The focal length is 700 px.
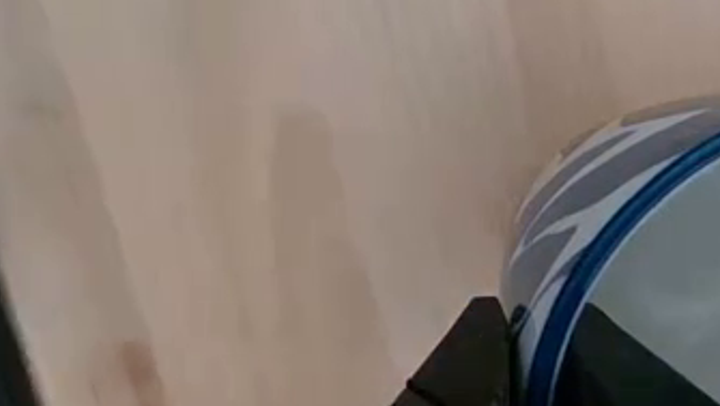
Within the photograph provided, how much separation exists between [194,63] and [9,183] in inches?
3.70

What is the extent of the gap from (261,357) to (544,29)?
5.66 inches

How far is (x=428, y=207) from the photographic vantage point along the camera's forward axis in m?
0.23

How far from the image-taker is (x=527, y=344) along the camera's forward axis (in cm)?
8.6

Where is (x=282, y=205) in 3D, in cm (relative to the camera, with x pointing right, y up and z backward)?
(-2.4, -0.1, -23.3)

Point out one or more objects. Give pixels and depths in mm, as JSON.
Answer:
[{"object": "table", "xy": [254, 102], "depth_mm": 233}]

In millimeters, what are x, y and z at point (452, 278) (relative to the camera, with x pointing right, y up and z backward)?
(31, -25, -231)

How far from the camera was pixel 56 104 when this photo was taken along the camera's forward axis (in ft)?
0.88

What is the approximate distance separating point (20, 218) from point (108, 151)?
66 mm

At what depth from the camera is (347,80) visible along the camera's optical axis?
0.747 ft

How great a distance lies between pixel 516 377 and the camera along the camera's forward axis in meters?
0.09

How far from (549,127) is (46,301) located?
7.75 inches

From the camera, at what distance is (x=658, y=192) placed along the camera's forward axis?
7.7cm

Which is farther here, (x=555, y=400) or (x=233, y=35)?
(x=233, y=35)

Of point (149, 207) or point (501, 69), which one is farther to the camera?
point (149, 207)

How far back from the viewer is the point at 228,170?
23.7 cm

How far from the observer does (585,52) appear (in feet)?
0.69
